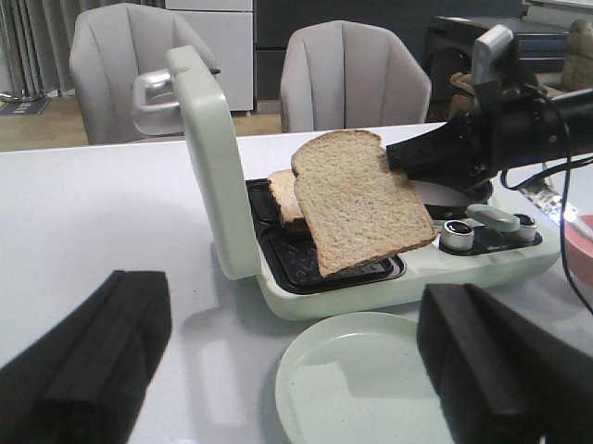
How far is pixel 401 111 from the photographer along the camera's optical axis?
56.24 inches

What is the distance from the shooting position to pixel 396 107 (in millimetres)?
1434

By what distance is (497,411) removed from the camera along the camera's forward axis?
0.076m

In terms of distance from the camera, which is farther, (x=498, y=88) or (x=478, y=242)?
(x=478, y=242)

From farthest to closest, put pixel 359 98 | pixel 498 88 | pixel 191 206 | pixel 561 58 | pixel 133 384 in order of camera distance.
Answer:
pixel 561 58
pixel 359 98
pixel 191 206
pixel 498 88
pixel 133 384

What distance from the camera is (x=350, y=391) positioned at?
39.2 cm

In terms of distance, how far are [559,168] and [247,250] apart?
0.891ft

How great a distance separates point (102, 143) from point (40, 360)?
1.594 meters

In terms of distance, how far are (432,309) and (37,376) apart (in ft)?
0.258

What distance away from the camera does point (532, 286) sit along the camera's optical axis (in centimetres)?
53.8

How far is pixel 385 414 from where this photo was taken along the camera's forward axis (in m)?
0.375

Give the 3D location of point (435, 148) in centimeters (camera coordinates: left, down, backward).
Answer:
(-12.1, -4.8, -39.9)

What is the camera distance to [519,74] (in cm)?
39.4

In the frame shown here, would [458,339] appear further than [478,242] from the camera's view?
No

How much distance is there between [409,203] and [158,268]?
12.05 inches

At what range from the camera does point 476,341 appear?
0.091 meters

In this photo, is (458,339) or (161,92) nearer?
(458,339)

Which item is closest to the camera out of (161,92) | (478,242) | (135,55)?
(161,92)

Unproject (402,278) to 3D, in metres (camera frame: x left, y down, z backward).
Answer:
(-0.103, 0.074, -0.445)

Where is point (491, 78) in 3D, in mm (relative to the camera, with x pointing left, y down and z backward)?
(-170, -109, -402)

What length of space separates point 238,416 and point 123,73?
4.721 ft

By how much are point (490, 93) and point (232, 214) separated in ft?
0.732

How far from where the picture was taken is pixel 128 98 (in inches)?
62.47
